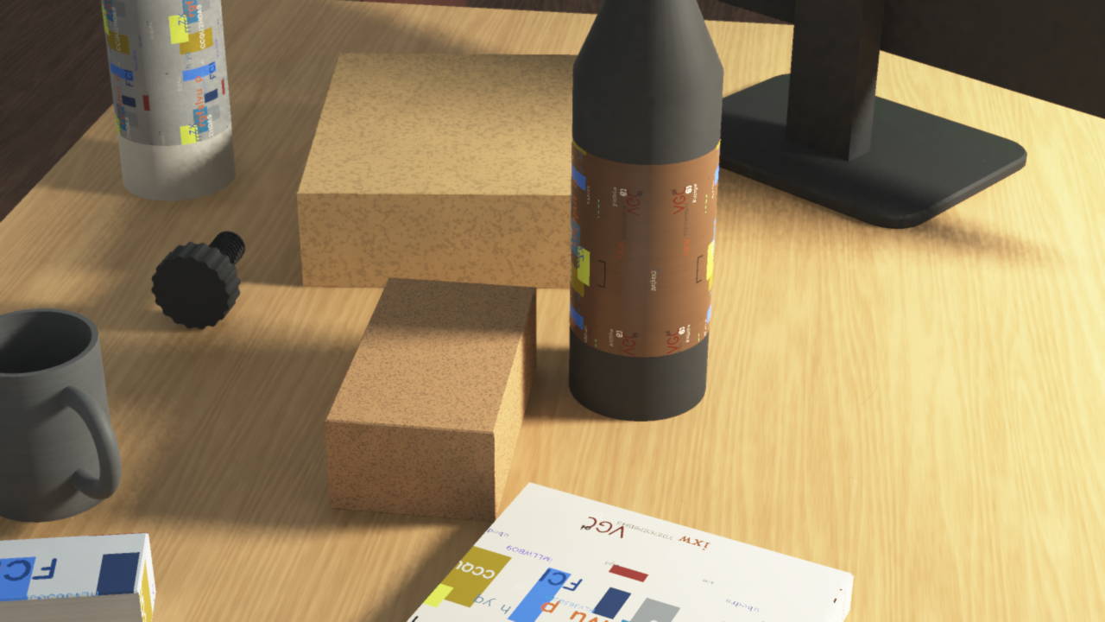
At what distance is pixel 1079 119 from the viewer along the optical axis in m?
1.320

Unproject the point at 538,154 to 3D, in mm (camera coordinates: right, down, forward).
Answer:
(-9, -97, 1101)

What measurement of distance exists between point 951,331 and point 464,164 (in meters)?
0.309

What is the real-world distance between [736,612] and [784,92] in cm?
63.8

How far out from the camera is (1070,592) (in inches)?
32.48

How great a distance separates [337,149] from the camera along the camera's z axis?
110.6 centimetres

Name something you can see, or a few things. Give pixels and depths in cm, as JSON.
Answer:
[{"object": "box", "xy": [433, 400], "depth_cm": 86.9}, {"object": "monitor", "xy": [900, 140], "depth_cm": 125.9}]

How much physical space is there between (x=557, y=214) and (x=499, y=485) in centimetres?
23.3

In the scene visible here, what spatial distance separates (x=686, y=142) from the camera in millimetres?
878

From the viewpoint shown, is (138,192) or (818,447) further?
(138,192)

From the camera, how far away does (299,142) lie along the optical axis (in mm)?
1273

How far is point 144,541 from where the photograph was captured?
796 mm

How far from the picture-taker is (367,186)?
1.058 m

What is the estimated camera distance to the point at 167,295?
3.374 ft

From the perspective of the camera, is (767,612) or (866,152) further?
(866,152)

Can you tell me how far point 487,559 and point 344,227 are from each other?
0.314 meters

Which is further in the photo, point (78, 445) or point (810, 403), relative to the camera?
point (810, 403)

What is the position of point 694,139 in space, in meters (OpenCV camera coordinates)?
(0.070, -0.085, 0.880)
